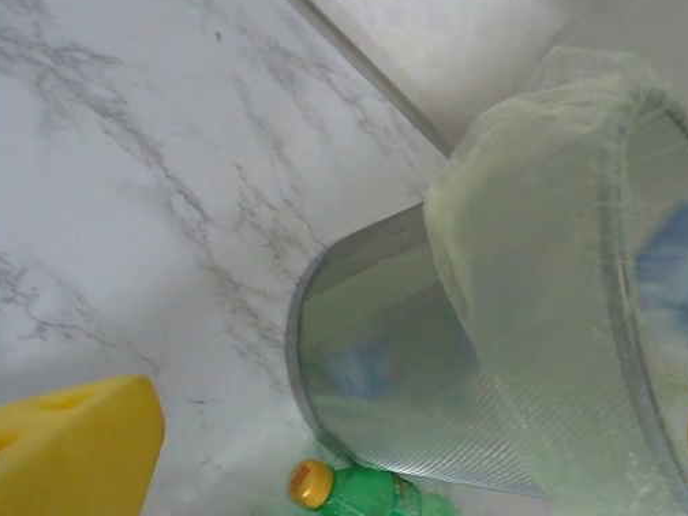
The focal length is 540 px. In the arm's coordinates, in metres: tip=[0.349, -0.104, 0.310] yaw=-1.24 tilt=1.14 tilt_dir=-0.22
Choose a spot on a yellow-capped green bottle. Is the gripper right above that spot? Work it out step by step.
Yellow-capped green bottle: pixel (377, 515)
Spot straight below the gripper: (6, 427)
Offset right in the picture ≈ 0.219 m
Offset up in the picture ≈ -0.052 m
Picture right, in the arm's axes = (cos(yaw), sin(yaw)) = (cos(-1.24), sin(-1.24)) = (0.325, -0.946)
Picture up, in the arm's axes = (-sin(yaw), cos(yaw)) = (0.946, 0.325)
Move = offset right × picture right + offset up × picture up = 0.219 × (0.325, -0.946) + (-0.052) × (0.946, 0.325) = (0.022, -0.224) m
Target = tip + move = (0.349, -0.104) + (0.022, -0.224) = (0.371, -0.328) m
Distance to move = √(0.022² + (-0.224)²) = 0.225 m
Lined up (within 0.02 m)? 0.225 ≥ 0.02, so no
